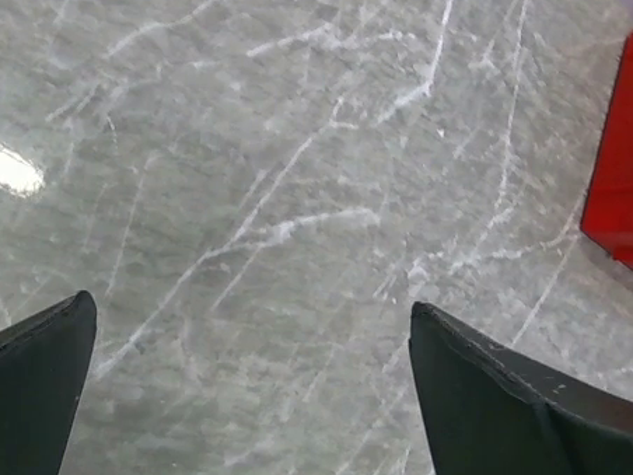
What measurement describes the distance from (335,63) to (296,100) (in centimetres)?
5.0

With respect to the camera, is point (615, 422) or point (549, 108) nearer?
point (615, 422)

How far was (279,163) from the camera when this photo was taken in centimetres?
41.0

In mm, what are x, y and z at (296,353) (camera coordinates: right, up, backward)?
(-16, -88, -414)

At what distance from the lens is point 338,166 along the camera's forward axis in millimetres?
440

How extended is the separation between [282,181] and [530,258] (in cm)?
29.4

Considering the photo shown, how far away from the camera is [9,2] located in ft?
1.018

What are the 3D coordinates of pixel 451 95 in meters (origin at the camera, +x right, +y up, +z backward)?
(0.122, 0.129, -0.512)

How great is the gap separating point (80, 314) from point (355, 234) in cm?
32.5

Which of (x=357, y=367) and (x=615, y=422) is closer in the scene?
(x=615, y=422)

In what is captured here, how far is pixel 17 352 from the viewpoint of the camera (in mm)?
100

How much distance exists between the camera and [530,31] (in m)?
0.576

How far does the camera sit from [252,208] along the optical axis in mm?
396

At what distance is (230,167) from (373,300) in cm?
16.3

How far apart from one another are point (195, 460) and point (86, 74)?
0.264 m

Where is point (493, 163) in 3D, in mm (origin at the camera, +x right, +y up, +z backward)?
(169, 71, -541)

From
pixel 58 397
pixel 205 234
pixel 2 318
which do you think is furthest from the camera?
pixel 205 234

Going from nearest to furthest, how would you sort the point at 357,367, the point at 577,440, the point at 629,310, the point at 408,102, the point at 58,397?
the point at 577,440, the point at 58,397, the point at 357,367, the point at 408,102, the point at 629,310

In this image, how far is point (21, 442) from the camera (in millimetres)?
102

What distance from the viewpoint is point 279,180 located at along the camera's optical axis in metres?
0.410

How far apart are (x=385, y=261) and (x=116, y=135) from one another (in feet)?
0.777

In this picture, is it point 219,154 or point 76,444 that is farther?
point 219,154

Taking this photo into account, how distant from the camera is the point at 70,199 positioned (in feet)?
1.073
